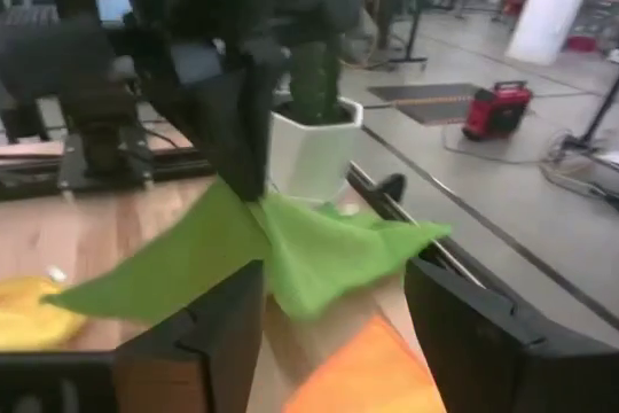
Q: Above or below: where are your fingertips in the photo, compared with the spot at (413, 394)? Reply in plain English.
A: In the photo, the fingertips are above the spot at (413, 394).
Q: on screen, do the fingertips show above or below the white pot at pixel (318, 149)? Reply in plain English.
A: In the image, the fingertips are below the white pot at pixel (318, 149).
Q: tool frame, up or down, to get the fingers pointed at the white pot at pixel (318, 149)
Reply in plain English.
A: In gripper coordinates, pointing straight at the white pot at pixel (318, 149) requires the gripper to move down.
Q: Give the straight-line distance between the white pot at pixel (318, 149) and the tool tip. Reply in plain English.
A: Straight-line range from the fingertips to the white pot at pixel (318, 149): 38 centimetres.
